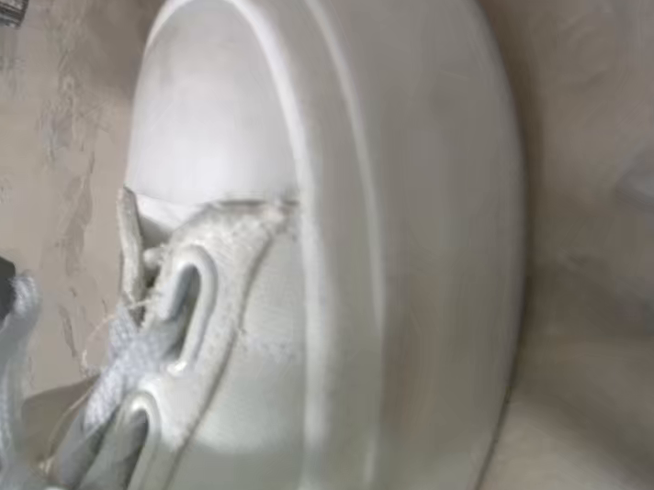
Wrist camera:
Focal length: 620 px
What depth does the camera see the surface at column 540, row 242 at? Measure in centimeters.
12.3

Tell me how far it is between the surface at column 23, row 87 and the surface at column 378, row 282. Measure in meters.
0.388

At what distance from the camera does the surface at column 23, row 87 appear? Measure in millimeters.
401

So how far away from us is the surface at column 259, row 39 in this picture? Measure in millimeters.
102

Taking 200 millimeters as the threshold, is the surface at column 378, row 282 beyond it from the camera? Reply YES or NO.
NO

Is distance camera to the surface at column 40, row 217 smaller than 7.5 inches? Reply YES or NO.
NO

